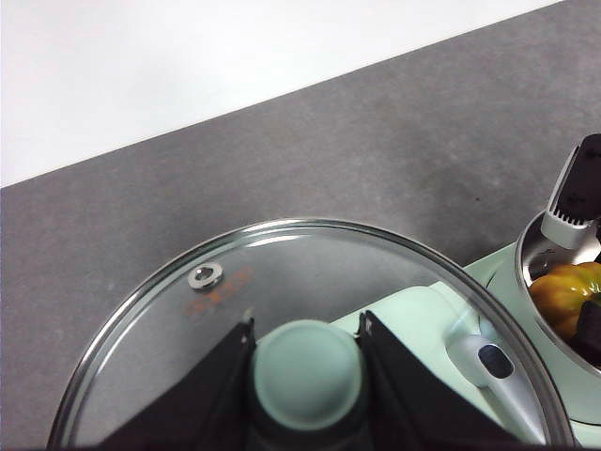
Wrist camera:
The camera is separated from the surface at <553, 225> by 0.313 metres.
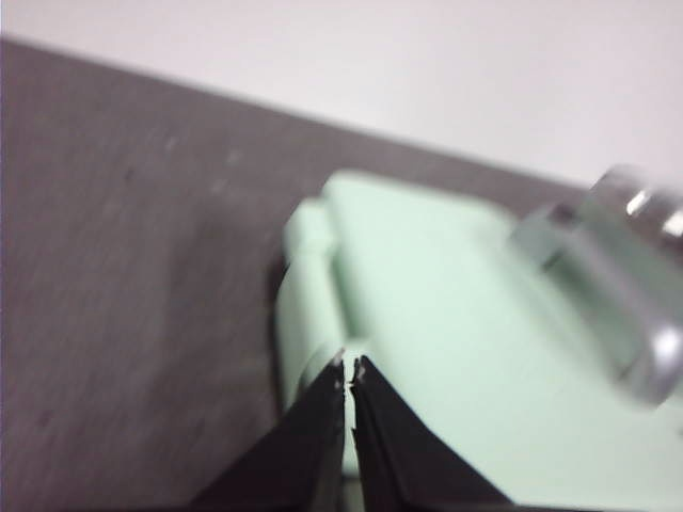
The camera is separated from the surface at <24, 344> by 0.258 metres.
